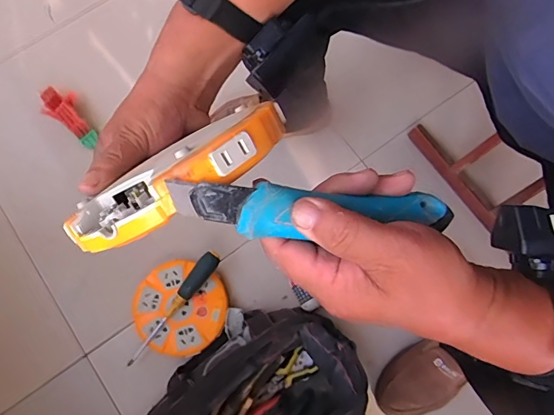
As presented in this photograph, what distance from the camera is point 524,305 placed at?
0.814ft

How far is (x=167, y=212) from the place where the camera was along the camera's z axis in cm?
23.8

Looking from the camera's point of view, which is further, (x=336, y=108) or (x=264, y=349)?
(x=336, y=108)

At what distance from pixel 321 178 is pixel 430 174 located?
0.668 feet

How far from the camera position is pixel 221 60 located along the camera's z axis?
35.6 cm

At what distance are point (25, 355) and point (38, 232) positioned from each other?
22.3 cm

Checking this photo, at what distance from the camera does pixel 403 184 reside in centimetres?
26.6

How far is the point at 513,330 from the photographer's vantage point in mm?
244

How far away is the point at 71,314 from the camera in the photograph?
775mm

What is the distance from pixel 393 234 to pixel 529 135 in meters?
0.270

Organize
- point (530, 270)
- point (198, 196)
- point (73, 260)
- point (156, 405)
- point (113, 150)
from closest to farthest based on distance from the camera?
point (198, 196) < point (530, 270) < point (113, 150) < point (156, 405) < point (73, 260)

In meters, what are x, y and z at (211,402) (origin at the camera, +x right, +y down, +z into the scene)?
(-0.095, 0.284, 0.645)

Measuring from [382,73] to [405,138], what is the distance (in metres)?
0.137

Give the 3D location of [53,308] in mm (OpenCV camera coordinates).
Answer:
(-394, 178, 779)

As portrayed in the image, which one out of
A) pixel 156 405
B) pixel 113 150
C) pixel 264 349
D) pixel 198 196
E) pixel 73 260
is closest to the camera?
pixel 198 196

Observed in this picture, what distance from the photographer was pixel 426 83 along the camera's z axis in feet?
2.825

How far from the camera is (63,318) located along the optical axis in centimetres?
77.4

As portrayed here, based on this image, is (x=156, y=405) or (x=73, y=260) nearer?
(x=156, y=405)

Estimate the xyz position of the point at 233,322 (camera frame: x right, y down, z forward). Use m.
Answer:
(-0.073, 0.192, 0.741)

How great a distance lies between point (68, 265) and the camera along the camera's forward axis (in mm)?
812

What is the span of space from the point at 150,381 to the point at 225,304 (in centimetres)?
17.1

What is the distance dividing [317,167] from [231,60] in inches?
20.00

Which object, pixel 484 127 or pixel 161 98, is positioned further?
pixel 484 127
